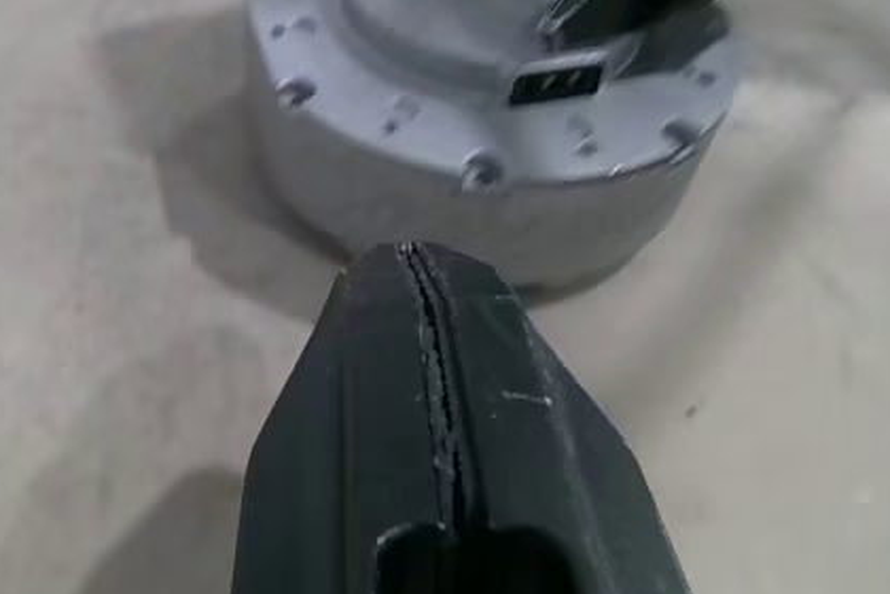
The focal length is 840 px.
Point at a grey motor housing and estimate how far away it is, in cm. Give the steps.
Location: (403, 54)
Edges: (248, 38), (715, 132)
Apparent span = sqrt((715 - 248)^2 + (132 - 38)^2) = 476 px
Actual span ≈ 8.3 cm
Depth = focal length * actual span / apparent span = 840 * 8.3 / 476 = 14.6 cm
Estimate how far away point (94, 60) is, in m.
0.188
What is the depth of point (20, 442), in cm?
12.2
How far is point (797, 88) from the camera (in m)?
0.205
